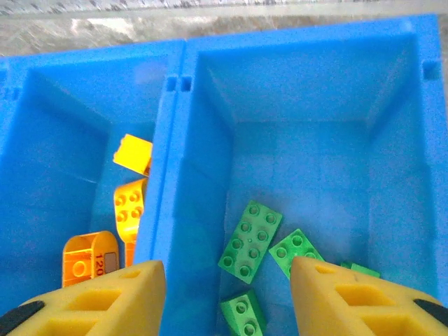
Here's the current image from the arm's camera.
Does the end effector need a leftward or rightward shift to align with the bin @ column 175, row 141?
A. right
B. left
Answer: B. left
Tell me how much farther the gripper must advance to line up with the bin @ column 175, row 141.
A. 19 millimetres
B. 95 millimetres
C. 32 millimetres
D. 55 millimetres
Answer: B. 95 millimetres
